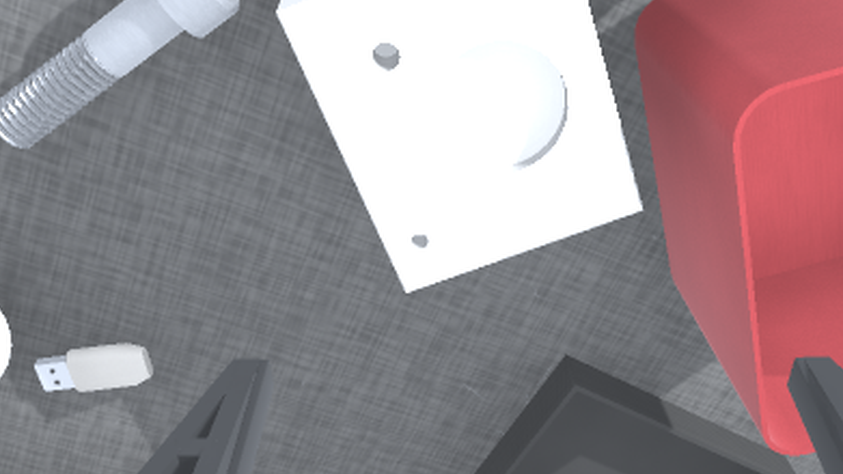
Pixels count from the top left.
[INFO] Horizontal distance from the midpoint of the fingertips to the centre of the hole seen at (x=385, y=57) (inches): 1.3
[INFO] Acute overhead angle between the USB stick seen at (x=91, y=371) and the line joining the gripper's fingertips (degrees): 5
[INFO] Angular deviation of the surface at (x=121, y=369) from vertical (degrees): 88
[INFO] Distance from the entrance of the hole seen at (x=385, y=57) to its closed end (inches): 0.5
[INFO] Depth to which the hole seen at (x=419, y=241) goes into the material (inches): 0.3
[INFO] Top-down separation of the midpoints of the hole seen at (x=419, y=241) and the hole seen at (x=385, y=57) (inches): 2.0
